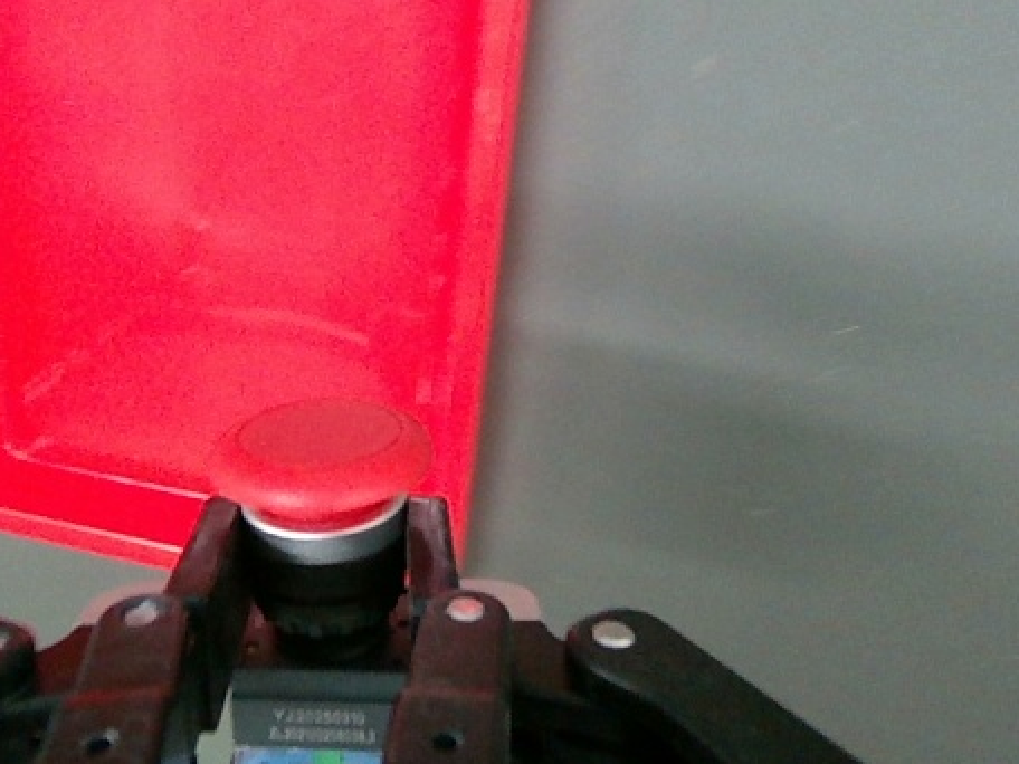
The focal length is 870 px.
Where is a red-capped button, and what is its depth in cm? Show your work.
Location: (313, 465)
Edges: (213, 465), (427, 465)
Apparent size = 427 - 213 = 214 px
Actual size ≈ 3.7 cm
Depth = focal length · actual size / apparent size = 870 · 3.7 / 214 = 15.0 cm
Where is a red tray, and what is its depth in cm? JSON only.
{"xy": [204, 30], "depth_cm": 35.5}
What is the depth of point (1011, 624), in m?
0.35
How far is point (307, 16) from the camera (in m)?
0.34
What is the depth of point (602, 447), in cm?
37.1
